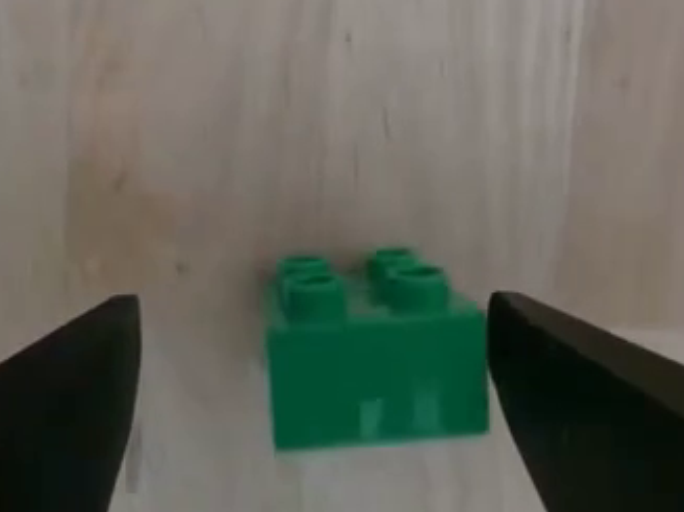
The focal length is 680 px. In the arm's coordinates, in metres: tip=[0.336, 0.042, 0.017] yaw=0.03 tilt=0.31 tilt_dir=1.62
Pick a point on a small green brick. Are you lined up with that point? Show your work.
Small green brick: pixel (375, 335)
Spot straight below the gripper: (311, 319)
Gap right in the image ≈ 0.008 m
Gap up in the image ≈ 0.001 m
Image right, in the arm's axes = (cos(yaw), sin(yaw)) = (cos(0.03), sin(0.03)) = (1.000, 0.030)
Image up, in the arm's axes = (-sin(yaw), cos(yaw)) = (-0.030, 1.000)
Move = gap right * image right + gap up * image up = 0.008 * (1.000, 0.030) + 0.001 * (-0.030, 1.000) = (0.008, 0.001) m
Goal = tip + move = (0.336, 0.042) + (0.008, 0.001) = (0.344, 0.043) m
Length of the move = sqrt(0.008^2 + 0.001^2) = 0.008 m
Lined up (within 0.02 m)? 0.008 < 0.02, so yes
